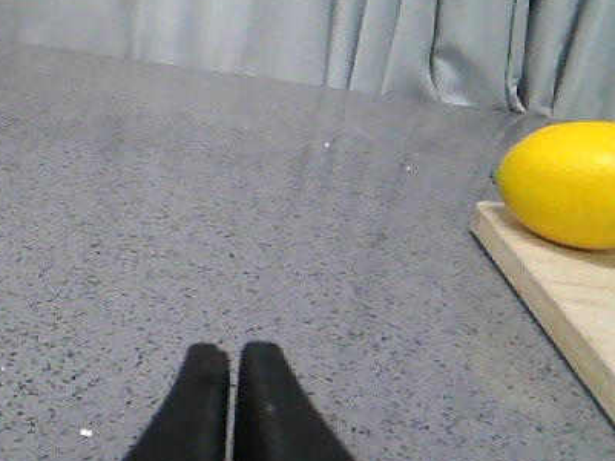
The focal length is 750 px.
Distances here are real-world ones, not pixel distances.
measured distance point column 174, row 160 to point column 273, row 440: 42 centimetres
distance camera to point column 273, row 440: 9 centimetres
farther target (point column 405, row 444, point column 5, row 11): Point column 5, row 11
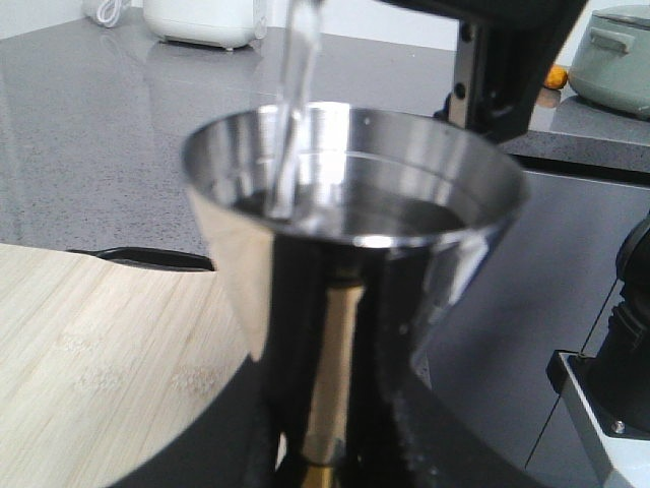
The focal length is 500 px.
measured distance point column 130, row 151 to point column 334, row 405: 46 centimetres
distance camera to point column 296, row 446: 7 centimetres
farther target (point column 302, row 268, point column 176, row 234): Point column 176, row 234
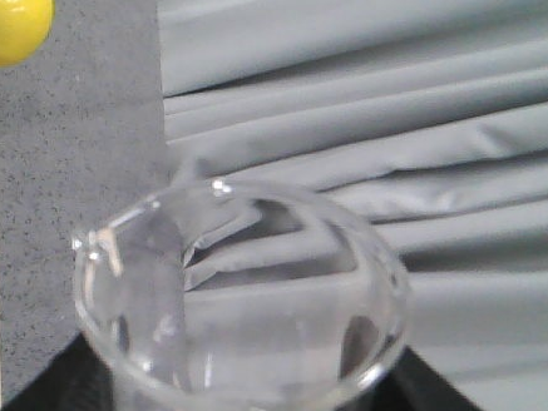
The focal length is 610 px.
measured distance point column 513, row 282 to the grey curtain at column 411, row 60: 25 centimetres
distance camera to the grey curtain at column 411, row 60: 68 centimetres
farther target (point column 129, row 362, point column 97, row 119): Point column 97, row 119
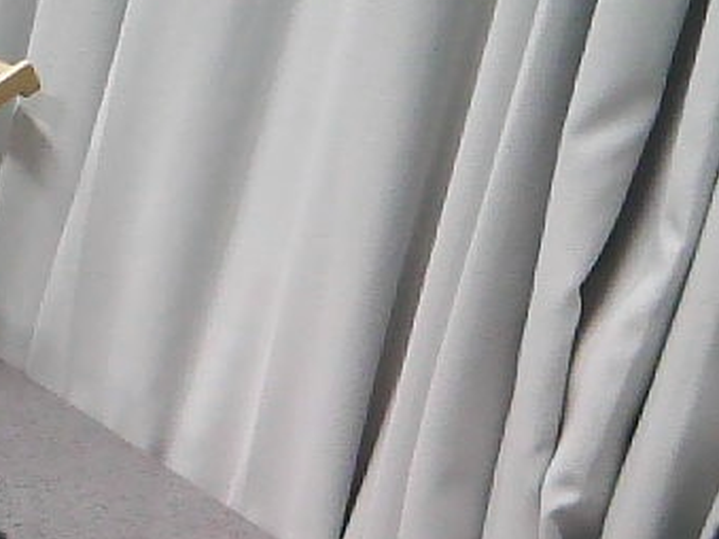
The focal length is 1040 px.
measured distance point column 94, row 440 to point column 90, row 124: 27 centimetres
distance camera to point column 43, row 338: 94 centimetres
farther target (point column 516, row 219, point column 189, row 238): Point column 189, row 238
